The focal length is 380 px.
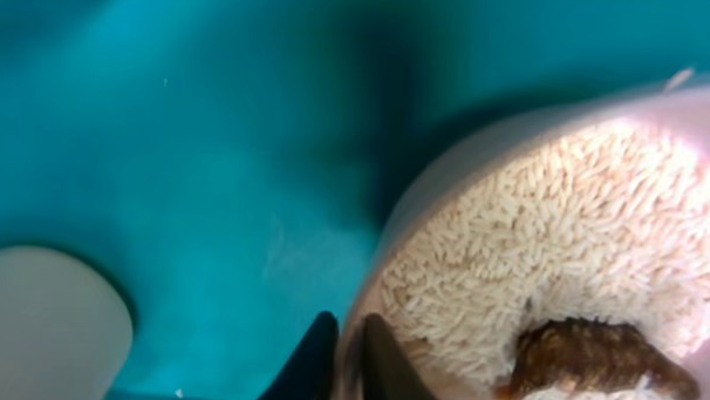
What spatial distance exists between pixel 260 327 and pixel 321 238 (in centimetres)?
4.4

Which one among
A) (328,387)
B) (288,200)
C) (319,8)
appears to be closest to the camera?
(328,387)

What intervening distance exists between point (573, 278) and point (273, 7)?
10.4 centimetres

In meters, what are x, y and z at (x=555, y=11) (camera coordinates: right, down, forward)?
(0.047, -0.045, 0.089)

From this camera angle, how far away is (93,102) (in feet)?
0.345

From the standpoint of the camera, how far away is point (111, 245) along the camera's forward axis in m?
0.125

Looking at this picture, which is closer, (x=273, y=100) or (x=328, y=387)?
(x=328, y=387)

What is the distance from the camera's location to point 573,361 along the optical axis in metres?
0.096

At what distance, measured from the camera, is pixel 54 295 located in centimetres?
11.4

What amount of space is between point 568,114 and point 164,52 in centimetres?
10.7

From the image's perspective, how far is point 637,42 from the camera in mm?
91

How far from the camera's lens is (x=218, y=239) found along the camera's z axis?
0.122 metres

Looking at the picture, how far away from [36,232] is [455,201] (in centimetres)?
13.6

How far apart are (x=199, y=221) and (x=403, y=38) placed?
0.081 metres

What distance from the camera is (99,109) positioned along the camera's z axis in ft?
0.348

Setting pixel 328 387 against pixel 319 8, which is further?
pixel 319 8

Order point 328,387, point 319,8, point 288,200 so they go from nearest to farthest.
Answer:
point 328,387
point 319,8
point 288,200

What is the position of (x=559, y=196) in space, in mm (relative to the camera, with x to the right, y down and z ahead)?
(51, -1, 96)

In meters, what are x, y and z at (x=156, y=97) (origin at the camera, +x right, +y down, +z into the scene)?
(-0.055, -0.028, 0.104)

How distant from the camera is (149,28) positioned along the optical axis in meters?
0.096

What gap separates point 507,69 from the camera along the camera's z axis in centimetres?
9.5

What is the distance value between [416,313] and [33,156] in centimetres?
12.4
